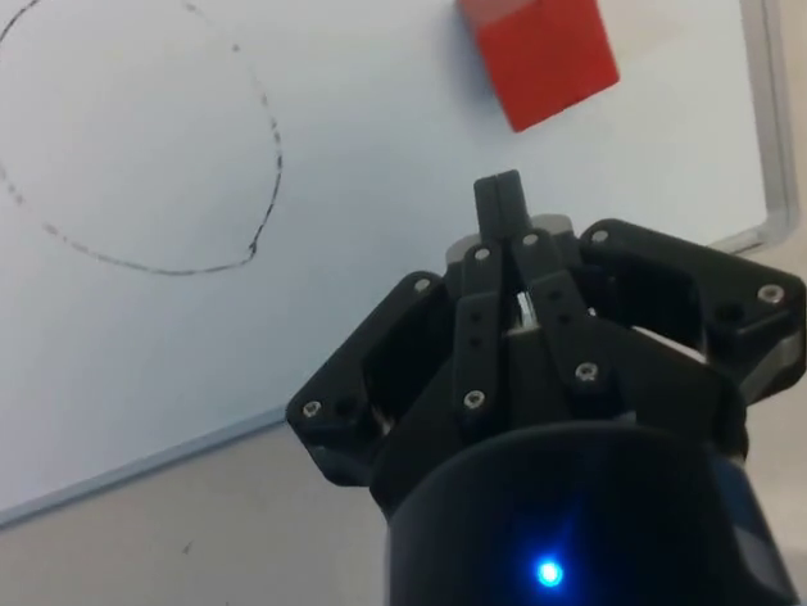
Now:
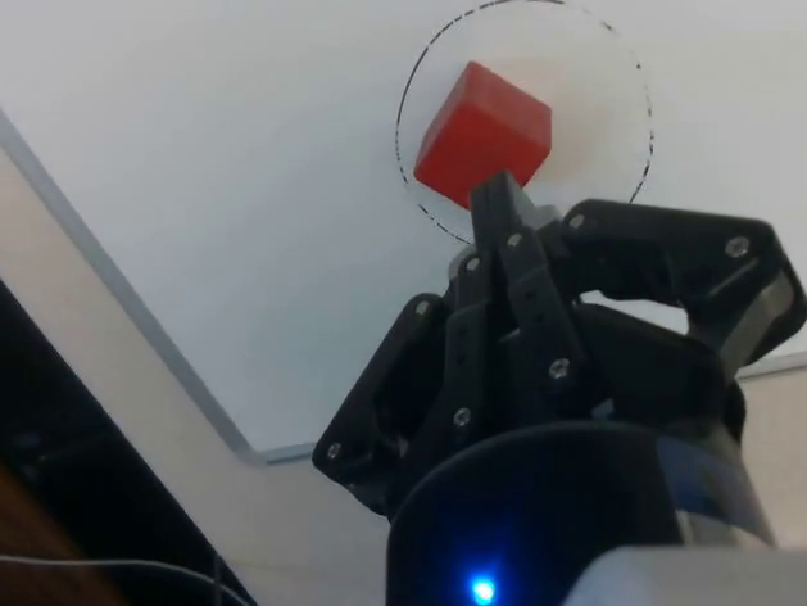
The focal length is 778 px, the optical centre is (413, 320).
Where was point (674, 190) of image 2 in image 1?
[313, 182]
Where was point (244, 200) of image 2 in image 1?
out of view
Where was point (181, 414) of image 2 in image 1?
out of view
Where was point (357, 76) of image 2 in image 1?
out of view
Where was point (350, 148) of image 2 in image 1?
out of view
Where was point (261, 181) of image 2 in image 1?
out of view
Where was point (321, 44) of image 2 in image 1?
out of view
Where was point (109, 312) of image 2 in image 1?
out of view
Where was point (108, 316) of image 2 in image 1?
out of view
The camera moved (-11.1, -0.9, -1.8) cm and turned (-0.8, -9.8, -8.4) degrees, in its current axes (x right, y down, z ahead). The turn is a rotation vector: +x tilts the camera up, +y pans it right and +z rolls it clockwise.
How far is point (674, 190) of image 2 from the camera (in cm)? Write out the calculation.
Match in image 1: (313, 182)
Lens distortion: small
Corrected for the turn = (313, 182) rotated by (0.8, 9.8, 8.4) degrees = (468, 168)
Disparity in x = 468 - 674 = -206 px
Pixels from centre = 468 - 413 = 55 px
Depth = (focal length * move right - pixels from centre * move ahead) / disparity = (778 * (-11.1) - 55 * (-1.8)) / (-206) = (-8635.8 - (-99)) / (-206) = -8536.8 / (-206) = 41.4 cm
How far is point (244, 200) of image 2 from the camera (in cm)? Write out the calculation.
Match in image 1: out of view, so can't triangulate
Depth by eye ≈ 46.4 cm
